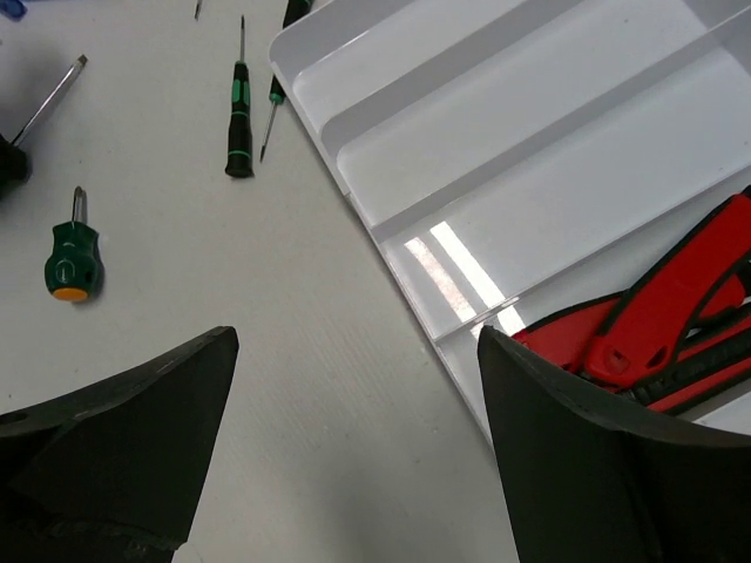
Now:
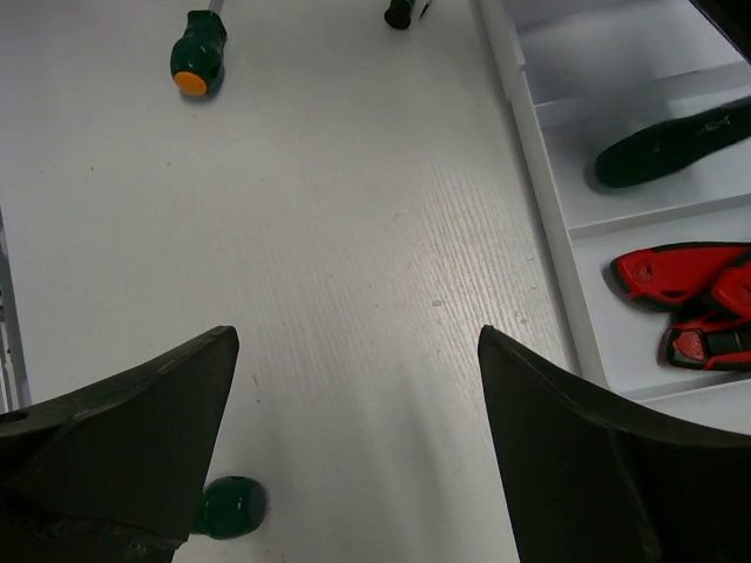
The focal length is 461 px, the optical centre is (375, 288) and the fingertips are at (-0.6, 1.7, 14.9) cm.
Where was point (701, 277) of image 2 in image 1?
[576, 349]
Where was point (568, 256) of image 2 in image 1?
[446, 362]
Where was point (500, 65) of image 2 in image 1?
[342, 184]
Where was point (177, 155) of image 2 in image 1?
[81, 359]
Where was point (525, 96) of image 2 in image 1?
[364, 216]
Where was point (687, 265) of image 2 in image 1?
[560, 340]
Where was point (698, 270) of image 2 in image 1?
[573, 341]
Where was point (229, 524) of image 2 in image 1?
out of view
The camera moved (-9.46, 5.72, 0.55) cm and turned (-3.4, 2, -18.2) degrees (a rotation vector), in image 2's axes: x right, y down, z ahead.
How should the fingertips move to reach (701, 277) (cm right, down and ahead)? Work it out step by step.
In image 1: (576, 349)
Lens distortion: small
Corrected for the turn = (576, 349) rotated by (3.4, -2, 18.2) degrees = (532, 377)
Shift in x = 532 - 701 = -169 px
Pixels from centre = 532 - 375 = 157 px
Depth = (focal length * move right - pixels from centre * move ahead) / shift = (461 * (-9.46) - 157 * 0.55) / (-169) = (-4361.06 - 86.35) / (-169) = -4447.41 / (-169) = 26.3 cm
Right of the camera ~ 18.8 cm
Down from the camera ~ -0.6 cm
From the fingertips = (right, down, depth) - fingertips = (18.8, -0.6, 26.3) - (-0.6, 1.7, 14.9) = (19.4, -2.3, 11.4) cm
Between the fingers? no
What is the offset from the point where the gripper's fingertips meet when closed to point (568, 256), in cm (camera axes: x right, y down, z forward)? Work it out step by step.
In image 1: (446, 362)
Lens distortion: small
Corrected for the turn = (446, 362) rotated by (3.4, -2, 18.2) degrees = (407, 350)
Shift in x = 407 - 568 = -161 px
Pixels from centre = 407 - 375 = 32 px
Depth = (focal length * move right - pixels from centre * move ahead) / shift = (461 * (-9.46) - 32 * 0.55) / (-161) = (-4361.06 - 17.6) / (-161) = -4378.66 / (-161) = 27.2 cm
Right of the camera = (x - centre x) * depth / focal length = (568 - 375) * 27.2 / 461 = 11.4 cm
Down from the camera = (y - centre y) * depth / focal length = (256 - 288) * 27.2 / 461 = -1.9 cm
From the fingertips = (right, down, depth) - fingertips = (11.4, -1.9, 27.2) - (-0.6, 1.7, 14.9) = (12.0, -3.6, 12.3) cm
Between the fingers? no
